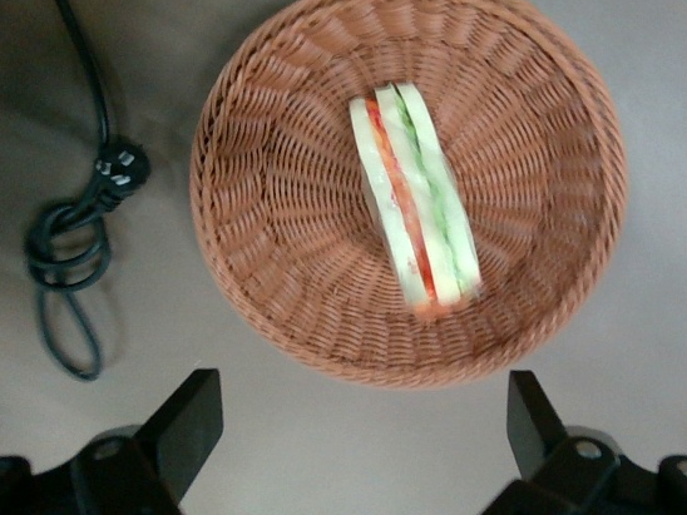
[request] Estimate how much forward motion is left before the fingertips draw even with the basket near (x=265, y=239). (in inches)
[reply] 8.3 in.
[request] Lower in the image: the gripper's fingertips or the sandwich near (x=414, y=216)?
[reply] The gripper's fingertips.
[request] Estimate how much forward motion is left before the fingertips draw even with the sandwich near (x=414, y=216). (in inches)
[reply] 5.0 in.
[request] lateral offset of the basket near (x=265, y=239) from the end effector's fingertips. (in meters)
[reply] Left by 0.093 m.
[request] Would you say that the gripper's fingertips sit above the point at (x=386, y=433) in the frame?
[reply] Yes.
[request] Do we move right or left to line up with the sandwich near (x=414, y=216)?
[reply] Right.
